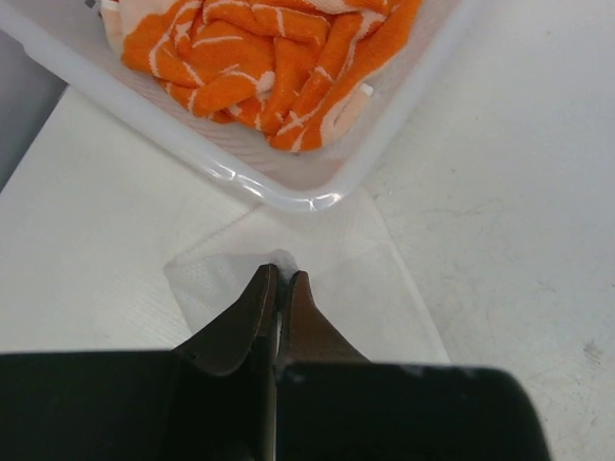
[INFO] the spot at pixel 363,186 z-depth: 0.341 meters
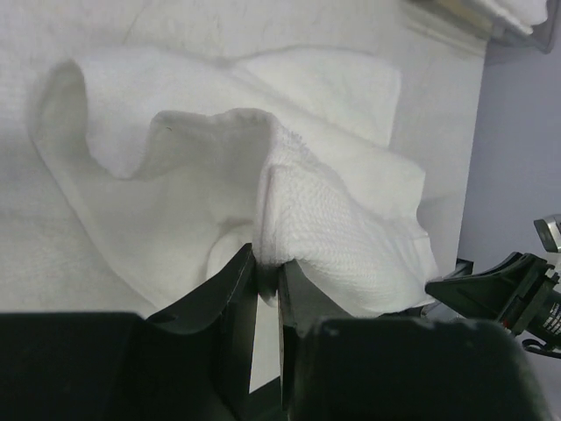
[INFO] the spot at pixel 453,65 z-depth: 0.577 meters
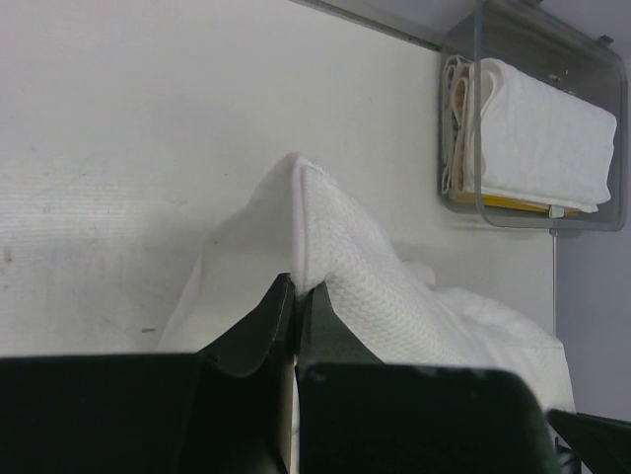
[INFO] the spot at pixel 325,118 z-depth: 0.457 meters
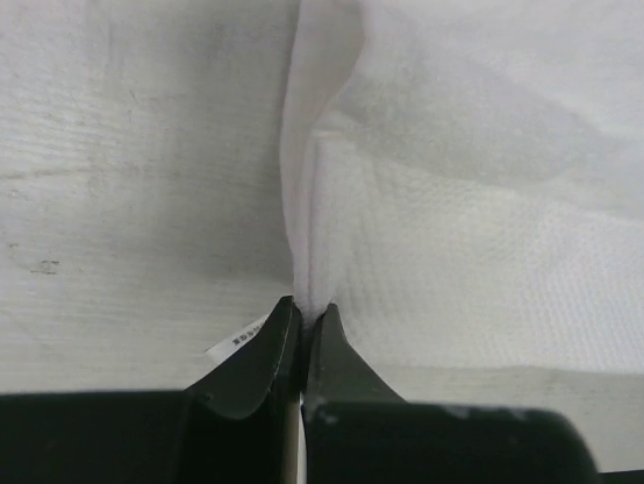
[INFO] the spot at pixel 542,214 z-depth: 0.190 meters
